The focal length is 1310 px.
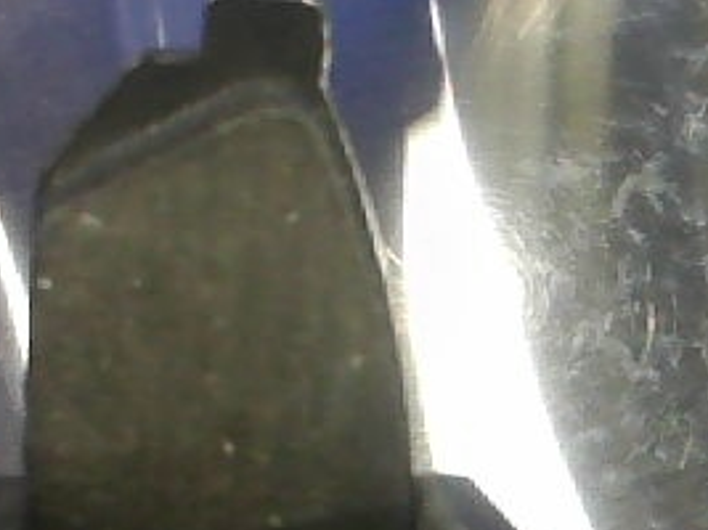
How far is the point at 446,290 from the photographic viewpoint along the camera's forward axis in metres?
0.404

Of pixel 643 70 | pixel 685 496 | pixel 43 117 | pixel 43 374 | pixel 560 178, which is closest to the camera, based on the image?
pixel 43 374

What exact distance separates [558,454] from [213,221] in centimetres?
27.9

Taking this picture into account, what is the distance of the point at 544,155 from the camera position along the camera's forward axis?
45.4cm

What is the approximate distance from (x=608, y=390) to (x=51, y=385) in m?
0.301

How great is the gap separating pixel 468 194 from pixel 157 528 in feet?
1.070

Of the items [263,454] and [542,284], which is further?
[542,284]

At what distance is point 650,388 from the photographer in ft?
1.306

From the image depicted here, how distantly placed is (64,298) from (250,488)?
24mm

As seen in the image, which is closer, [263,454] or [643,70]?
[263,454]

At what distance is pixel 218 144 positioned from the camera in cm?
10.8

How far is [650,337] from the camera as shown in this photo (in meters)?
0.411

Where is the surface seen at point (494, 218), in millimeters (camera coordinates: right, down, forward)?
(45, -15, 428)

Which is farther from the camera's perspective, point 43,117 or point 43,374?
point 43,117

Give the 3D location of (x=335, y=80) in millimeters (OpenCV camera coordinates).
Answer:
(-7, -64, 453)

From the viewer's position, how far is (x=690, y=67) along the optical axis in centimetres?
50.5

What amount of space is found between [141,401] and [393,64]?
0.365 m

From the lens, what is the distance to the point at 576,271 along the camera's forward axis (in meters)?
0.422

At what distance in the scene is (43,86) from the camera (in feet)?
1.378

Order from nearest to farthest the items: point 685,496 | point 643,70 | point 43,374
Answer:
point 43,374 → point 685,496 → point 643,70

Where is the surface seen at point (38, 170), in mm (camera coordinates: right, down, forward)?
(-97, -29, 395)

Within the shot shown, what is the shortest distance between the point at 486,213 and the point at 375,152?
41 mm

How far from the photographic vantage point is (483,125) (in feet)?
1.498
